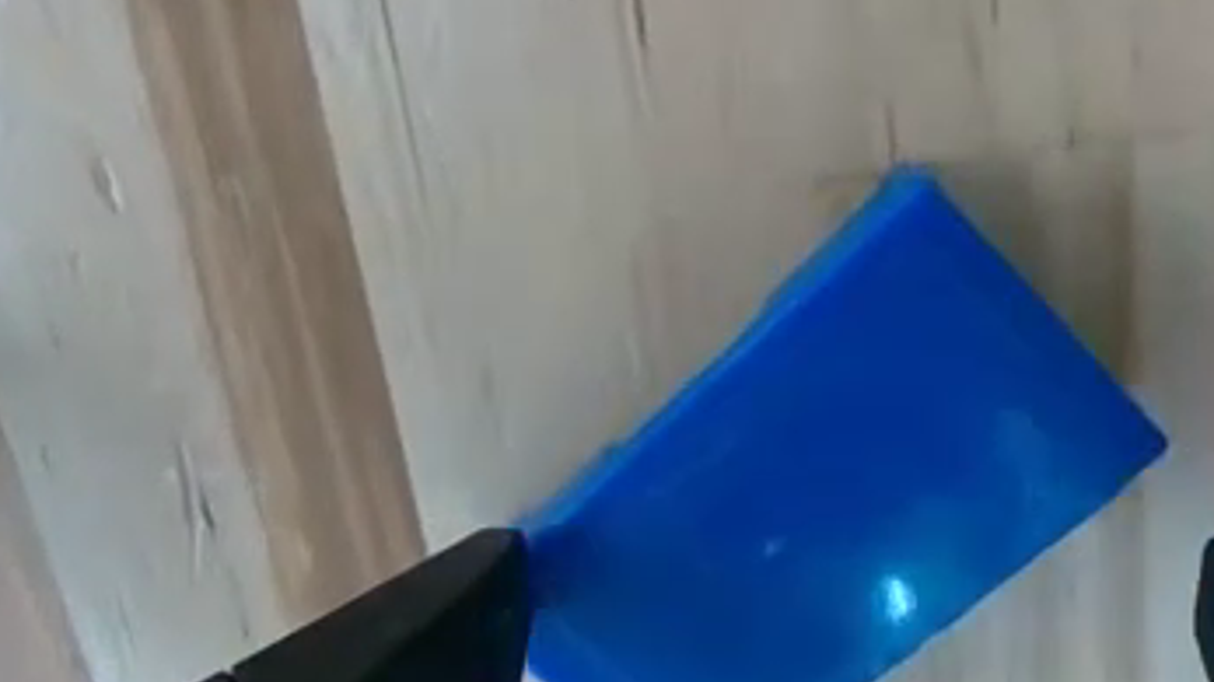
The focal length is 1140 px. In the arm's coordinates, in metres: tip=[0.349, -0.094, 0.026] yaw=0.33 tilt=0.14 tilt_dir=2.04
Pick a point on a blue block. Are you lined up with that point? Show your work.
Blue block: pixel (837, 484)
Going straight down, the gripper lands at: (864, 605)
Offset right in the image ~ -0.002 m
Offset up in the image ~ 0.012 m
Image right, in the arm's axes = (cos(yaw), sin(yaw)) = (cos(0.33), sin(0.33)) = (0.946, 0.324)
Image up, in the arm's axes = (-sin(yaw), cos(yaw)) = (-0.324, 0.946)
Move = offset right * image right + offset up * image up = -0.002 * (0.946, 0.324) + 0.012 * (-0.324, 0.946) = (-0.006, 0.011) m
New position = tip + move = (0.349, -0.094) + (-0.006, 0.011) = (0.343, -0.083) m
Distance to move = sqrt((-0.006)**2 + 0.011**2) = 0.013 m
Lined up (within 0.02 m)? 0.013 < 0.02, so yes
